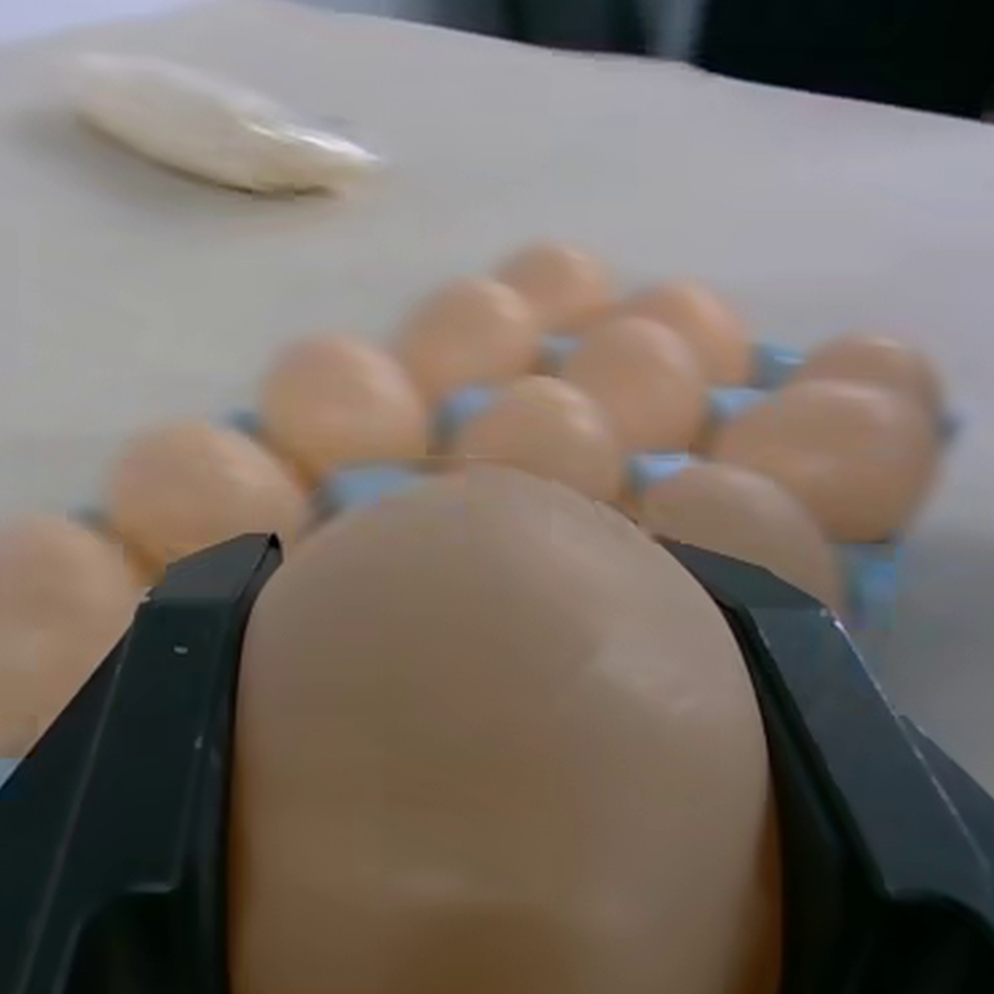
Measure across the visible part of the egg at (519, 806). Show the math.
Real size: about 3.4 cm
Edge pixels: (237, 806), (770, 806)
Size in pixels = 770 - 237 = 533 px
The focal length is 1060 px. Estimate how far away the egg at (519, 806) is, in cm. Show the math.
Distance from the camera = focal length * real size / size in pixels = 1060 * 3.4 / 533 = 6.8 cm
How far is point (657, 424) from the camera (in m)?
0.248
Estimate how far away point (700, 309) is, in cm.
28.8
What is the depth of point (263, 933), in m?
0.064
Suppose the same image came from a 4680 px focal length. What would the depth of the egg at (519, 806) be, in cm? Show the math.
Distance from the camera = focal length * real size / size in pixels = 4680 * 3.4 / 533 = 29.9 cm
